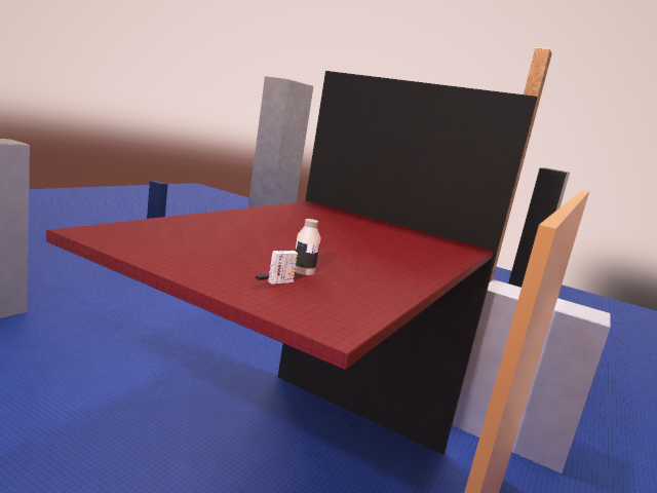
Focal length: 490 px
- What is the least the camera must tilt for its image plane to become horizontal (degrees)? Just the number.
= 76
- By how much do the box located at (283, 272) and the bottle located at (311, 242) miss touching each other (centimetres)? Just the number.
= 6.0
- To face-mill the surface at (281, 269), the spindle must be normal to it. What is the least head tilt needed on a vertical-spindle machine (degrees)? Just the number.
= 90
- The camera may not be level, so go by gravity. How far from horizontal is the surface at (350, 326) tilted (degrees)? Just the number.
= 0
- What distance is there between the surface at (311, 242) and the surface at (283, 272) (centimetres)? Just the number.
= 11.0
